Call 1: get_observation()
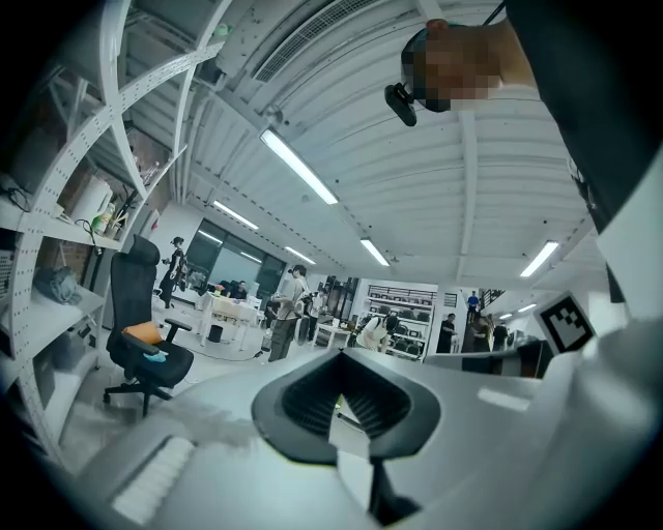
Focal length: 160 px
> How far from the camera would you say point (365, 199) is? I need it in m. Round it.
2.2 m
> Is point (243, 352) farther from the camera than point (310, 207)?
No
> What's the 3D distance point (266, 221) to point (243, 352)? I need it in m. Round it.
2.8 m
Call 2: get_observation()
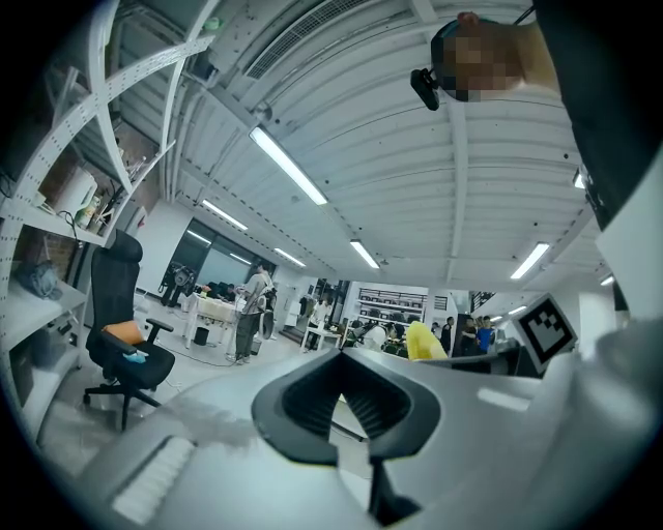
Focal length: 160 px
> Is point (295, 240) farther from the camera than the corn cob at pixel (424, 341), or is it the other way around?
Point (295, 240)
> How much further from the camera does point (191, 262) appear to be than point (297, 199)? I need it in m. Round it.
0.8 m
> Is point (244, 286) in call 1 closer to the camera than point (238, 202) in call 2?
No
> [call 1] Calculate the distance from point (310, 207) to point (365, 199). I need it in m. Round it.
1.1 m
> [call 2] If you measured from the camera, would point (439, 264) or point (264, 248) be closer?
Point (439, 264)
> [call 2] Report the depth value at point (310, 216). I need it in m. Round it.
2.9 m
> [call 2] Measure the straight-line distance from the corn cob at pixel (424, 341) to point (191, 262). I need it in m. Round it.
5.0 m
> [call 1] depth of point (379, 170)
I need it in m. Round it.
1.7 m
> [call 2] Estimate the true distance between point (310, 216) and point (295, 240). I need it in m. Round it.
1.3 m
